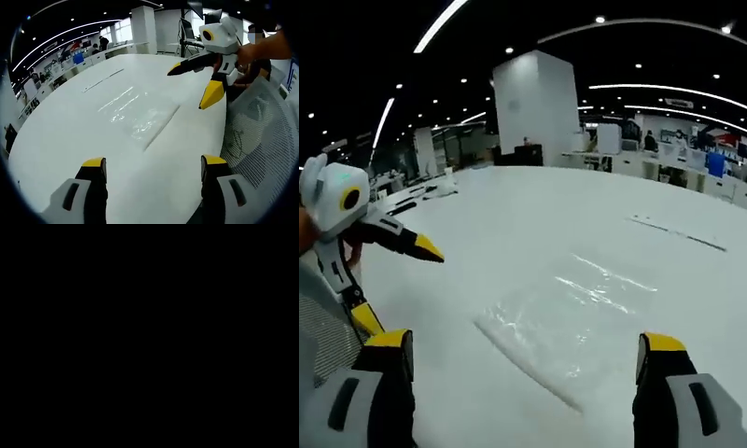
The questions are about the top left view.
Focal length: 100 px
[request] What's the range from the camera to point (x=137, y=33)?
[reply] 352.4 cm
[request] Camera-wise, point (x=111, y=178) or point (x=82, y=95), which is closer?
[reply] point (x=111, y=178)
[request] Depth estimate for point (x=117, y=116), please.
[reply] 26.7 cm
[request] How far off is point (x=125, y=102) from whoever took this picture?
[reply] 30.9 cm
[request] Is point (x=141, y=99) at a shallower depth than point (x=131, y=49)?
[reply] yes
